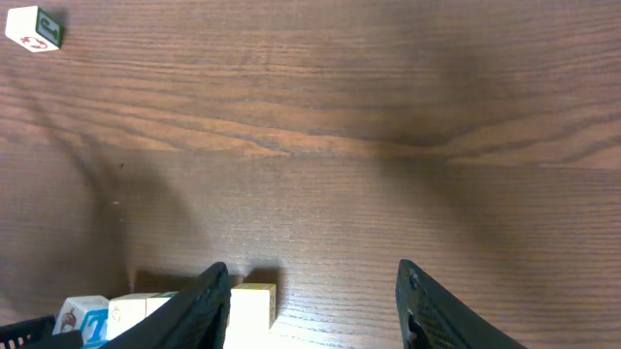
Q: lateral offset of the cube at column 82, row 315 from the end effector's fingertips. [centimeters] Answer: left 17.0 cm
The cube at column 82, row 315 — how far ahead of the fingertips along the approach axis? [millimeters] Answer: 96 mm
